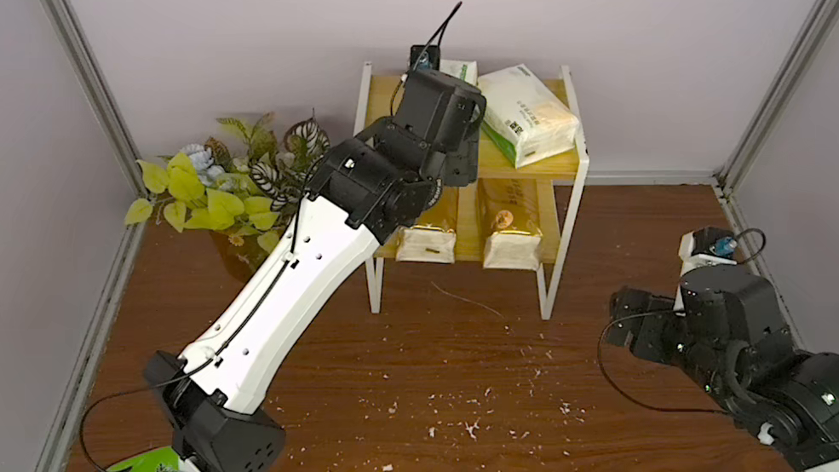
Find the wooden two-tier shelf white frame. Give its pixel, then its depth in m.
(520, 217), 0.846 m
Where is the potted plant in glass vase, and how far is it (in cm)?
(231, 182), 93.7 cm
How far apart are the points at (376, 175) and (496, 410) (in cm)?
55.0
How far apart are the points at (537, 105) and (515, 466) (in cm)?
50.2
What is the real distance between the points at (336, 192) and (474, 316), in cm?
58.5
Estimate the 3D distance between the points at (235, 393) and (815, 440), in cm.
42.9
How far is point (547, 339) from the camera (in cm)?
100.9
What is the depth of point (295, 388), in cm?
95.8
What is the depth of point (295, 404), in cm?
93.5
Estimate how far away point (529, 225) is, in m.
0.84
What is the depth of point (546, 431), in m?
0.91
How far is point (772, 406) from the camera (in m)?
0.47
